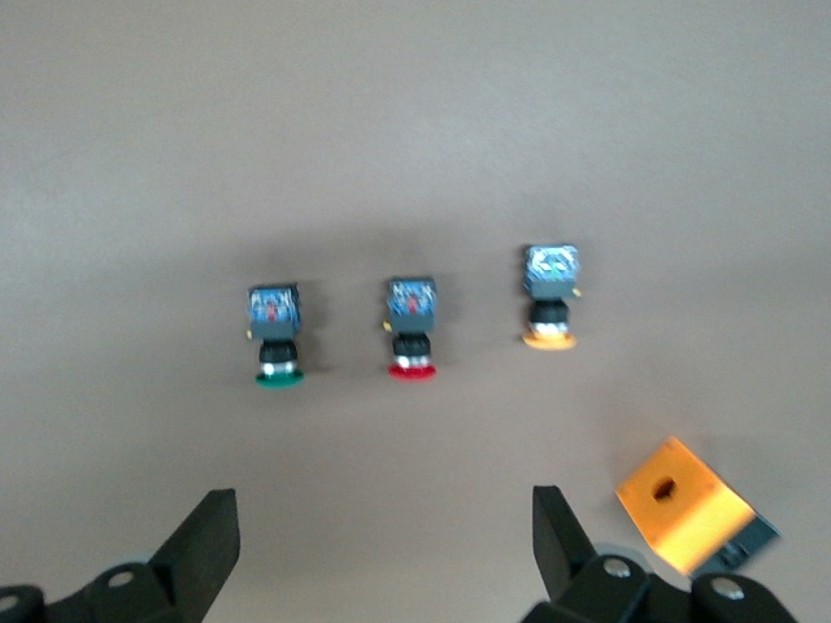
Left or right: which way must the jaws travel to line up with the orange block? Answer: Right.
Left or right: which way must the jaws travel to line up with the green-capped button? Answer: Left.
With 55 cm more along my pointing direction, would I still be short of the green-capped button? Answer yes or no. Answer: No.
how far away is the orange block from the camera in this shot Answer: ~37.3 cm.
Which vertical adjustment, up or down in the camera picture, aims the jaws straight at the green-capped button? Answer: Up.
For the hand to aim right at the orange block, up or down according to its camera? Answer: Down.
